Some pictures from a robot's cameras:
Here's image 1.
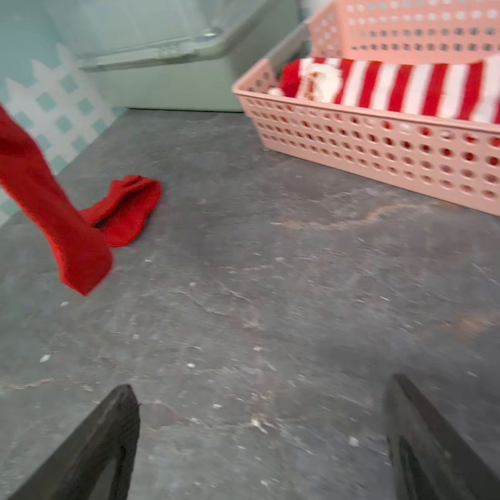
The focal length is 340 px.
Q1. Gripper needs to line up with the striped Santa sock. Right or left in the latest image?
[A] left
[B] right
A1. B

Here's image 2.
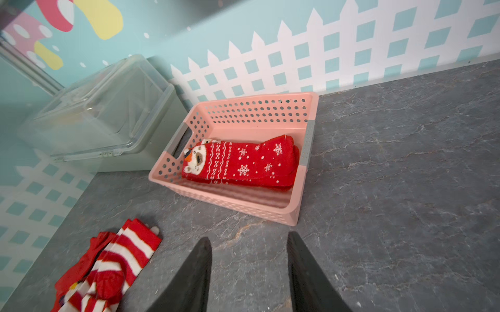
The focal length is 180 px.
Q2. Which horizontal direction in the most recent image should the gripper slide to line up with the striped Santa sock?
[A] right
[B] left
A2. B

